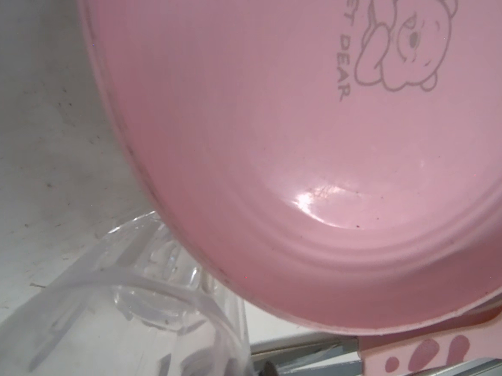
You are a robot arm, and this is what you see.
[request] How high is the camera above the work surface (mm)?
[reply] It's 130 mm up.
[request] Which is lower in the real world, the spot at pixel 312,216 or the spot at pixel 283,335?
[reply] The spot at pixel 283,335 is lower.
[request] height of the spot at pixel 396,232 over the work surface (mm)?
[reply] Its height is 26 mm.
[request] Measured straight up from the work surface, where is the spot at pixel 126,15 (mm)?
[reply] It's 47 mm up.
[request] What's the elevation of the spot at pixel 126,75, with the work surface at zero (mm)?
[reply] Its height is 49 mm.
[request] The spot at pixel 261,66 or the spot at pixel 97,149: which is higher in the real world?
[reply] The spot at pixel 261,66 is higher.
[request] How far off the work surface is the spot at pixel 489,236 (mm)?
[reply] Its height is 33 mm.
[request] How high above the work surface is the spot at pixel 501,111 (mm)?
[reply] Its height is 23 mm.
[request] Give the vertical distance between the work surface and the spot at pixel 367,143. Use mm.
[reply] It's 25 mm up.
